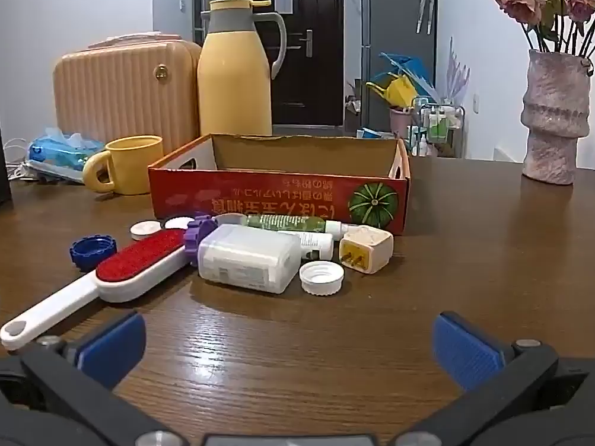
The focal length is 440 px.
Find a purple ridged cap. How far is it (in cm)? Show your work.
Location: (201, 225)
Endpoints: (186, 255), (208, 215)
Span in pixels = √((208 − 186)² + (255 − 215)²) = 46 px
Physical span ≈ 4.6 cm
Distance = focal length × physical span / span in pixels = 440 × 4.6 / 46 = 44.0 cm
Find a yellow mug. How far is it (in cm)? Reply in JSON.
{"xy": [126, 158], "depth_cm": 64.9}
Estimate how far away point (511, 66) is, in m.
1.46
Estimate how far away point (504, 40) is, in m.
1.52
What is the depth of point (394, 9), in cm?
295.2
